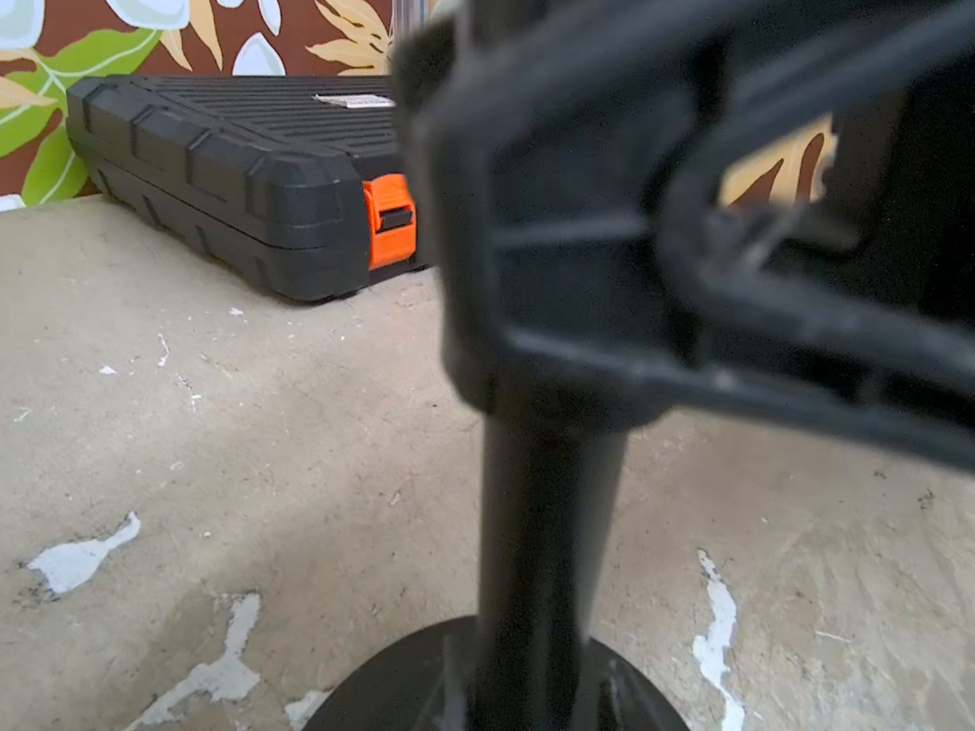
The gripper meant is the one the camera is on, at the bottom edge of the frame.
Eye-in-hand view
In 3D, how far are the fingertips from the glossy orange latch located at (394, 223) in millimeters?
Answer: 295 mm.
